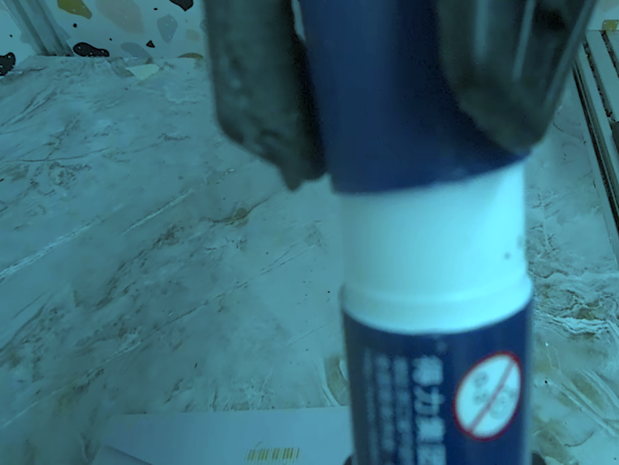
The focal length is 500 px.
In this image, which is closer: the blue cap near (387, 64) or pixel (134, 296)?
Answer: the blue cap near (387, 64)
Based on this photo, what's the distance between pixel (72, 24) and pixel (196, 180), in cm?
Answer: 41.0 centimetres
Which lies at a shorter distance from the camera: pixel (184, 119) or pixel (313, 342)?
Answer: pixel (313, 342)
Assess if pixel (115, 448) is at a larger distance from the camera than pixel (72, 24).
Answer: no
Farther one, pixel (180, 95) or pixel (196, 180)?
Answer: pixel (180, 95)
